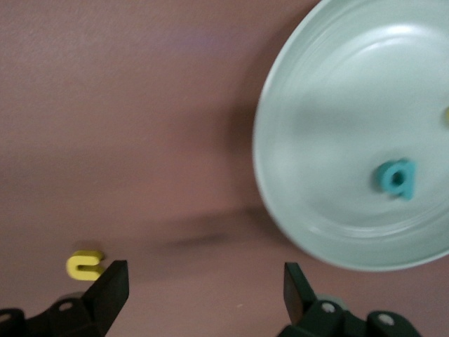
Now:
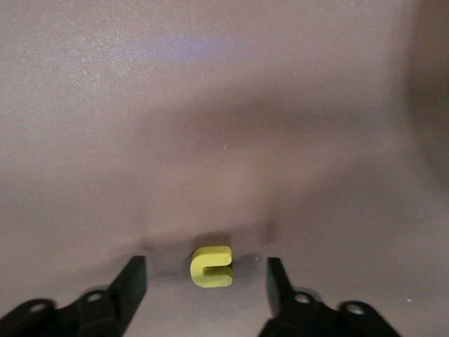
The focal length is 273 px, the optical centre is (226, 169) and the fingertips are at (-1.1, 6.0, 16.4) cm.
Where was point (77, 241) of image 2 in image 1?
out of view
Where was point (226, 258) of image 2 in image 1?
[94, 260]
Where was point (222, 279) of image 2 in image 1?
[91, 274]
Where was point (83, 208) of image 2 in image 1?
out of view
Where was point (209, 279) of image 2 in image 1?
[81, 274]
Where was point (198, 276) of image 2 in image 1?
[72, 271]
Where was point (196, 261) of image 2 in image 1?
[71, 260]
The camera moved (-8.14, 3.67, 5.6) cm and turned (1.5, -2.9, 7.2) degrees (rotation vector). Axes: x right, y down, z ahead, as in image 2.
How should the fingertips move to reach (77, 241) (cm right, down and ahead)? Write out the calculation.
Same point in image 1: out of view, so can't triangulate
Depth ≈ 15.7 cm
Right of the camera = (x - centre x) · depth / focal length = (77 - 226) · 15.7 / 273 = -8.6 cm
Down from the camera = (y - centre y) · depth / focal length = (241 - 169) · 15.7 / 273 = 4.1 cm
From the fingertips = (right, down, depth) - fingertips = (-8.6, 4.1, 15.7) - (-1.1, 6.0, 16.4) = (-7.5, -1.9, -0.7) cm
Is that point where the fingertips would close? no
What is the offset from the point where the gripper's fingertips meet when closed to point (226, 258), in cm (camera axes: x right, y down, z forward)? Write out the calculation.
Same point in image 1: (94, 260)
Lens distortion: small
Corrected for the turn = (94, 260) rotated by (-1.5, 2.9, -7.2) degrees = (122, 281)
Shift in x = 122 - 226 = -104 px
Pixels from centre = 122 - 226 = -104 px
Depth = (focal length · move right - pixels from centre · move ahead) / shift = (273 · (-8.14) - (-104) · 5.6) / (-104) = (-2222.22 - (-582.4)) / (-104) = -1639.82 / (-104) = 15.8 cm
Right of the camera = (x - centre x) · depth / focal length = (226 - 226) · 15.8 / 273 = 0.0 cm
Down from the camera = (y - centre y) · depth / focal length = (258 - 169) · 15.8 / 273 = 5.2 cm
From the fingertips = (right, down, depth) - fingertips = (0.0, 5.2, 15.8) - (-1.1, 6.0, 16.4) = (1.1, -0.8, -0.6) cm
Is that point where the fingertips would close? yes
